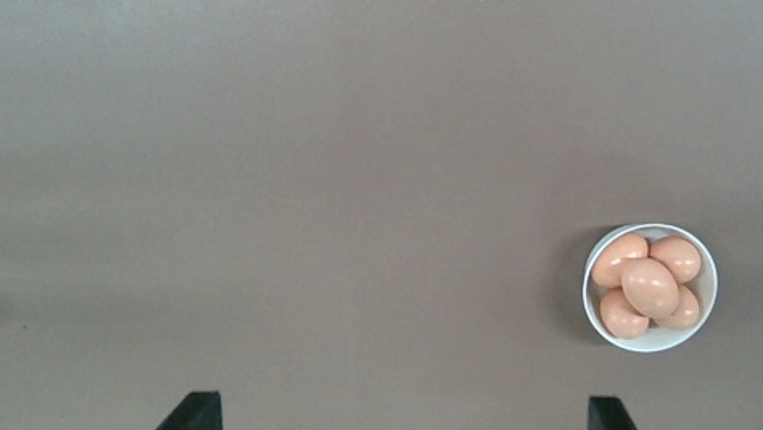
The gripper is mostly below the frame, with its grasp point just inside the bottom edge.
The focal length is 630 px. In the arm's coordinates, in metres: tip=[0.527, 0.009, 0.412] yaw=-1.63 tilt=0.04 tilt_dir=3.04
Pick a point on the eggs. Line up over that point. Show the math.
Eggs: pixel (649, 285)
Where the gripper would land: (435, 177)
Error right in the picture ≈ 0.178 m
Error up in the picture ≈ -0.085 m
Picture right, in the arm's axes = (cos(yaw), sin(yaw)) = (cos(-1.63), sin(-1.63)) = (-0.059, -0.998)
Picture up, in the arm's axes = (-sin(yaw), cos(yaw)) = (0.998, -0.059)
Move = error right × picture right + error up × picture up = 0.178 × (-0.059, -0.998) + (-0.085) × (0.998, -0.059) = (-0.095, -0.173) m
Target = tip + move = (0.527, 0.009) + (-0.095, -0.173) = (0.432, -0.164) m
Length of the move = √((-0.095)² + (-0.173)²) = 0.197 m
Lined up before moving (within 0.02 m)? 0.197 ≥ 0.02, so no
